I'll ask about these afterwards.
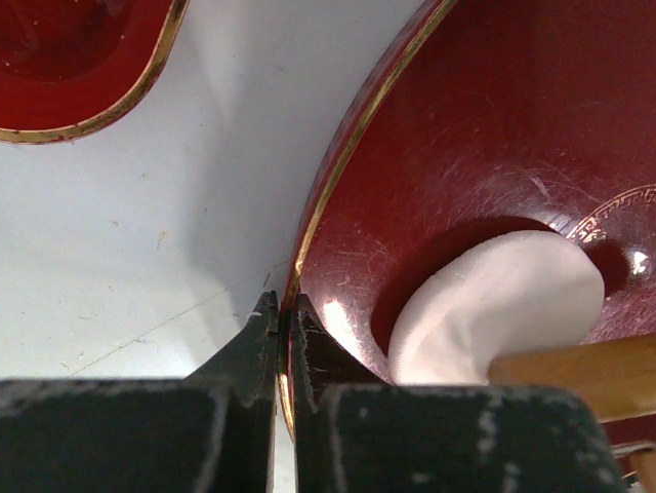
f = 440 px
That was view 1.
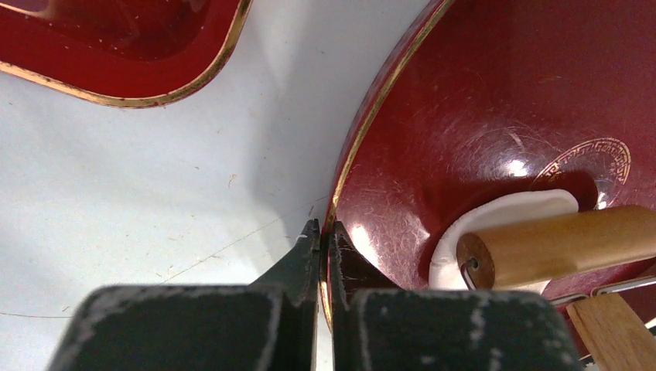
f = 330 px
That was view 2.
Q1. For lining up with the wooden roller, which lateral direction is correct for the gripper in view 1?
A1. Right.

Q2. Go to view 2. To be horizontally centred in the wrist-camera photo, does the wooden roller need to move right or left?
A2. Left.

